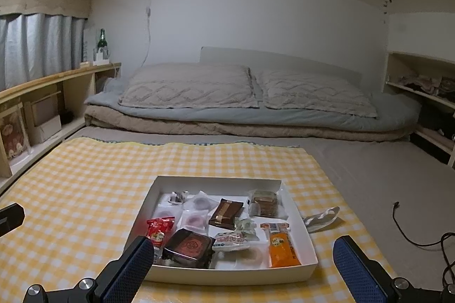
To tow the red packet near 157,229 closer to the centre of the photo, which side of it should the rope be tied to, left or right?
[A] left
[B] right
B
If the arm must stay on the far side of the brown bar from the red packet near 157,229, which side of the brown bar should it be on, left or right?
[A] right
[B] left
A
A vertical partition drawn in the image halfway between the dark square packet near 189,246 and the orange packet near 282,248 splits the picture in two. Which part holds the orange packet near 282,248: left or right?
[A] left
[B] right
B
